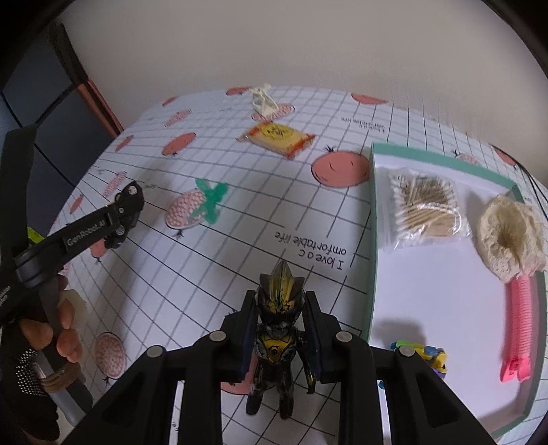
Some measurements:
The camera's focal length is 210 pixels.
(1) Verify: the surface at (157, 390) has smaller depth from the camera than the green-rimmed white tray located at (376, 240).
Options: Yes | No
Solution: Yes
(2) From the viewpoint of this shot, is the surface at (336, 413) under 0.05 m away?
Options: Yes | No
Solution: No
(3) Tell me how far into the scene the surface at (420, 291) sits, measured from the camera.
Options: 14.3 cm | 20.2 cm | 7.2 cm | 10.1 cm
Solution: 14.3 cm
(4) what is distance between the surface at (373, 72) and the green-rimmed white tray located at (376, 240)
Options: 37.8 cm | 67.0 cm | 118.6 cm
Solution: 37.8 cm
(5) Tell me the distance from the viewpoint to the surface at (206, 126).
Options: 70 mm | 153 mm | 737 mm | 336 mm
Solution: 336 mm
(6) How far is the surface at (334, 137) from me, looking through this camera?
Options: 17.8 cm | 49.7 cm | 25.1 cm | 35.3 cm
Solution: 25.1 cm
